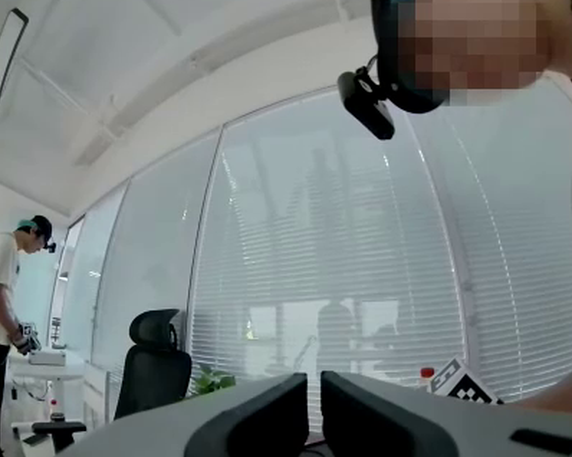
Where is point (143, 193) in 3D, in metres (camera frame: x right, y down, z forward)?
(-1.130, -0.311, 1.626)

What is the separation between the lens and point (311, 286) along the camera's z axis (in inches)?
29.80

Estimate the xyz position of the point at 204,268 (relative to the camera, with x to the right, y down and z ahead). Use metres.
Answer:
(-0.391, 0.179, 1.010)

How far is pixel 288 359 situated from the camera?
2.214 ft

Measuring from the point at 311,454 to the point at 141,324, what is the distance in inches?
35.48

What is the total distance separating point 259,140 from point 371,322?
43.62 inches

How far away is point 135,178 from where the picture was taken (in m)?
1.824

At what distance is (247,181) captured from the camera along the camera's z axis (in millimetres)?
1127

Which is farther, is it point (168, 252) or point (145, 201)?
point (145, 201)

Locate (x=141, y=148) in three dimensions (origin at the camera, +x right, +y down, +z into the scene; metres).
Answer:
(-1.492, -0.866, 2.091)

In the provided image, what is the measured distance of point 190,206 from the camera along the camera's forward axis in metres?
1.244

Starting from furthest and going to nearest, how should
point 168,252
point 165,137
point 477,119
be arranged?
point 165,137 → point 168,252 → point 477,119

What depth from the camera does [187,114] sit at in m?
1.888

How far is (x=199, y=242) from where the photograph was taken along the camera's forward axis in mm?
1092

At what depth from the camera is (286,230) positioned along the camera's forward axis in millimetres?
904

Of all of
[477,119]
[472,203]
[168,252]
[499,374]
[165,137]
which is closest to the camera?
[499,374]

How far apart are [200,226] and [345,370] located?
0.965m

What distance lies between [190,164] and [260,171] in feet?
2.065

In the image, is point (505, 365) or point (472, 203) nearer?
point (505, 365)

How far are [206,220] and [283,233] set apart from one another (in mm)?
474

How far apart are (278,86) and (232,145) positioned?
54.5 centimetres

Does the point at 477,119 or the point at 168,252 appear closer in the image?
the point at 477,119

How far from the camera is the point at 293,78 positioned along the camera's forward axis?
1.409 metres
